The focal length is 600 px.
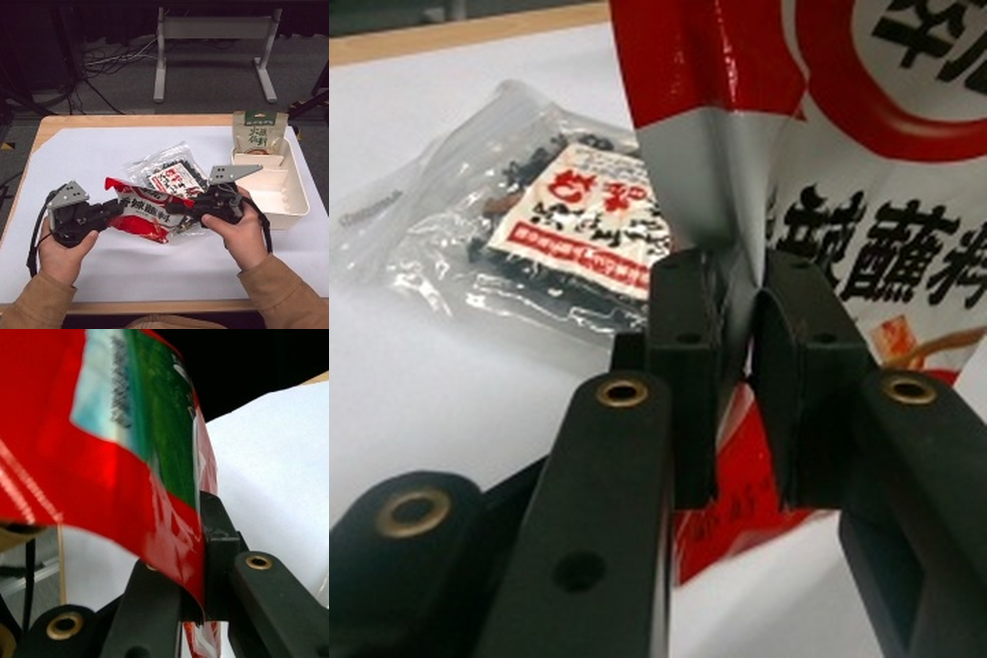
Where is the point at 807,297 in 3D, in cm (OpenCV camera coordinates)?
(2.4, -0.5, 9.3)

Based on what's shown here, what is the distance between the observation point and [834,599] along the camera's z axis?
214 millimetres

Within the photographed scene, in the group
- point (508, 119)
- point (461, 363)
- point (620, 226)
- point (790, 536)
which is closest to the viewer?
point (790, 536)

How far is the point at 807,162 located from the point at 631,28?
4.2cm

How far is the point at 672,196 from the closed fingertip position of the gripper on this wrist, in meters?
0.022

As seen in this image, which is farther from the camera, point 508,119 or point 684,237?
point 508,119

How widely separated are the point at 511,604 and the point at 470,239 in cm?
25.5

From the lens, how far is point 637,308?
26.8 cm

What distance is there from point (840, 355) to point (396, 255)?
24.9cm

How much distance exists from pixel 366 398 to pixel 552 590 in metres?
0.216

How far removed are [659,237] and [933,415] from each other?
0.772 feet

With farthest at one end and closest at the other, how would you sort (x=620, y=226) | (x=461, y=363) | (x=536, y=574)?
(x=620, y=226) → (x=461, y=363) → (x=536, y=574)

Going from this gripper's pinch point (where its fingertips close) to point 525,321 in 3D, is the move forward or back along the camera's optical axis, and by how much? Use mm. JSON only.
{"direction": "forward", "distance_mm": 158}

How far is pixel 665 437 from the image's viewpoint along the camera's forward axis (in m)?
0.066

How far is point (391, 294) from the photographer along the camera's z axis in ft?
0.890

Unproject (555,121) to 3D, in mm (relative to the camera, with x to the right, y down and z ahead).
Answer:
(-62, -126, 367)

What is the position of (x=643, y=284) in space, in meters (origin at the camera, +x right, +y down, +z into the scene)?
(-0.006, -0.021, 0.277)

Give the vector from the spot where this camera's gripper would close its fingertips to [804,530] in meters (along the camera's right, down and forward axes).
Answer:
(0.047, 0.084, 0.123)

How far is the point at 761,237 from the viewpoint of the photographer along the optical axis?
0.349ft

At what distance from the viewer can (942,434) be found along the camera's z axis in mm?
64

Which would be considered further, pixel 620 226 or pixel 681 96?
pixel 620 226

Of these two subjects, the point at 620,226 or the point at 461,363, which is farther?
the point at 620,226

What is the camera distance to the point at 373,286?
0.273 m

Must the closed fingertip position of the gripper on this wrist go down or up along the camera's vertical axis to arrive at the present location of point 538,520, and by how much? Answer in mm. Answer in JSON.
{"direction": "down", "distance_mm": 22}

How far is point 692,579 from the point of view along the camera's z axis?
208mm

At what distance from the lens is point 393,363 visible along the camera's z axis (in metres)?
0.250

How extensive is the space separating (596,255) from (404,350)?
9.2cm
